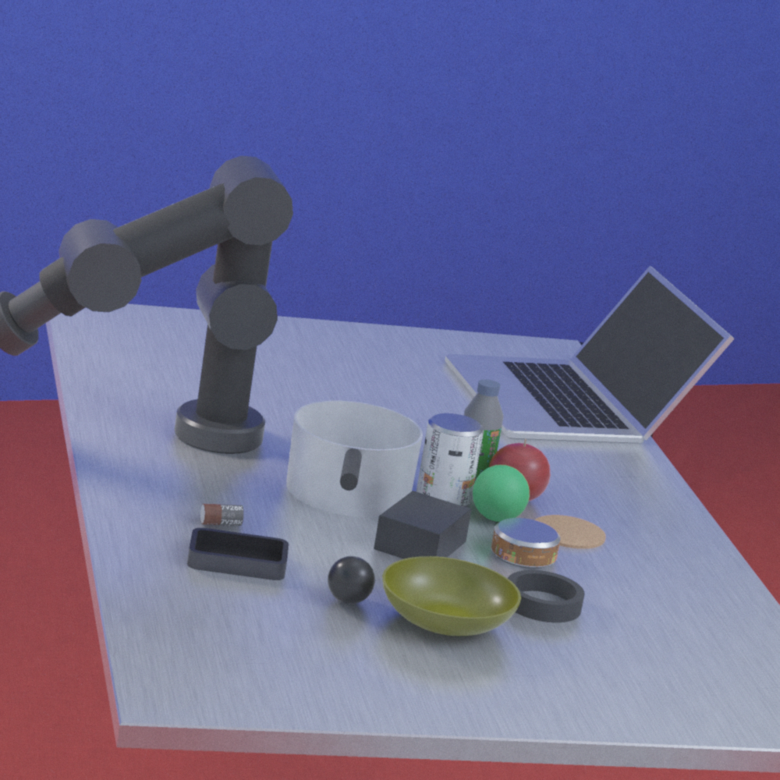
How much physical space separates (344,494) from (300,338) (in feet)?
2.22

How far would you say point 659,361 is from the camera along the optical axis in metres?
3.53

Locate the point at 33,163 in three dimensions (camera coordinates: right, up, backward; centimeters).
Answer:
(-78.6, 49.9, -518.7)

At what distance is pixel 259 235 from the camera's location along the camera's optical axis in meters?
3.08

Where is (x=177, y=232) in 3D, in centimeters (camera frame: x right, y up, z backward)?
(-27.3, 20.2, -302.4)

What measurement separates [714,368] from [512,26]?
118.2 centimetres

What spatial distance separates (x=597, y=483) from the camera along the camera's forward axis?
3.27 m

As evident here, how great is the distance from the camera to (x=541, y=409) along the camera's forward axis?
3.49m

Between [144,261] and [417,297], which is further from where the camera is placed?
[417,297]

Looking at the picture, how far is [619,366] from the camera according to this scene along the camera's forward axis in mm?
3603

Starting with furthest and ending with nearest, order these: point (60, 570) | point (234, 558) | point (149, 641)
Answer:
point (60, 570) > point (234, 558) > point (149, 641)

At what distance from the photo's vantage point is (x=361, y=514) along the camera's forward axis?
9.966 ft

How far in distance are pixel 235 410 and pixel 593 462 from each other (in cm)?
53.4

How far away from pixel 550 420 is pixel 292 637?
877 millimetres

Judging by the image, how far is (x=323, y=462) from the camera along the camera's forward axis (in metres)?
3.02

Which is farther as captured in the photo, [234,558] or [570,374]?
[570,374]

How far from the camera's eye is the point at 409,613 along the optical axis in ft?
8.90
